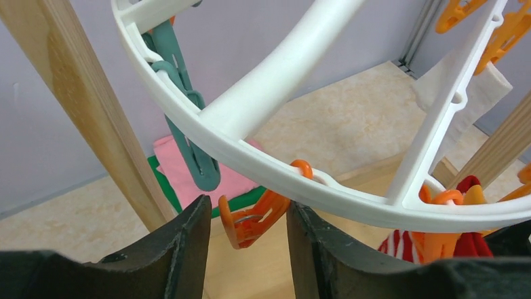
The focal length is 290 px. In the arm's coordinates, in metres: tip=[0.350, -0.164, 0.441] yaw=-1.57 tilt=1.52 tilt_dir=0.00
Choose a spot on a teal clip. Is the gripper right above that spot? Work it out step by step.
Teal clip: at (160, 41)
Spot straight below the gripper: (248, 201)
Error right in the image ≈ -0.040 m
Error up in the image ≈ 0.058 m
Image right, in the arm's axes = (cos(yaw), sin(yaw)) = (cos(-1.57), sin(-1.57)) = (0.001, -1.000)
Image up, in the arm's axes = (-sin(yaw), cos(yaw)) = (1.000, 0.001)
Move = error right · image right + error up · image up = -0.040 · (0.001, -1.000) + 0.058 · (1.000, 0.001) = (0.058, 0.040) m
Target = tip + move = (0.350, -0.164) + (0.058, 0.040) = (0.408, -0.124) m
Distance to move = √(0.058² + 0.040²) = 0.070 m
Lined up (within 0.02 m)? 0.070 ≥ 0.02, so no
